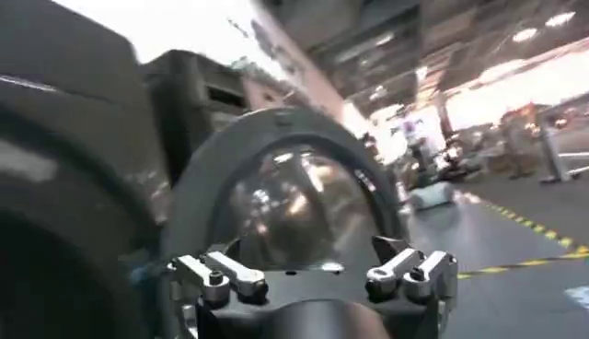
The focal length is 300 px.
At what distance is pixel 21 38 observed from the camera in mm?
365

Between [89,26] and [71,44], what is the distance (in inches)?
2.50

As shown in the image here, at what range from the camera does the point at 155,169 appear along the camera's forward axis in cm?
50.0

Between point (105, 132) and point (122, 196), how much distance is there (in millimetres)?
95

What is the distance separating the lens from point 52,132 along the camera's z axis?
14.21 inches

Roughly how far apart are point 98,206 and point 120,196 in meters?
0.032

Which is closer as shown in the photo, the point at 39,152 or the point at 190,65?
the point at 39,152

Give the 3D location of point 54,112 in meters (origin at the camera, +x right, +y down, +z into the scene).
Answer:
(-0.292, -0.070, 0.370)

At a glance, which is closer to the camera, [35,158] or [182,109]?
[35,158]

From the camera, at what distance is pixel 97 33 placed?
475mm

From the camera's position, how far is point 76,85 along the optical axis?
16.18 inches

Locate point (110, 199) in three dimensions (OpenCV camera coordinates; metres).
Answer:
(-0.245, 0.040, 0.407)

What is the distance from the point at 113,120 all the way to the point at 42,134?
10.5 centimetres

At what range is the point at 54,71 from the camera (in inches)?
15.28

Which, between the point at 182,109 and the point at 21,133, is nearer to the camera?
the point at 21,133

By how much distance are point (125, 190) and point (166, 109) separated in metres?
0.222

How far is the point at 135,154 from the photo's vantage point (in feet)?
1.533

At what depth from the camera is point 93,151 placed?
402 mm

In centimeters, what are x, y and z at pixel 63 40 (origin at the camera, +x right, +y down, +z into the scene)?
(-31.6, -17.8, 41.6)

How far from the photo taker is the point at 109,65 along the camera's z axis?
475 millimetres

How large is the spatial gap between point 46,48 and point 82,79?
5.0cm
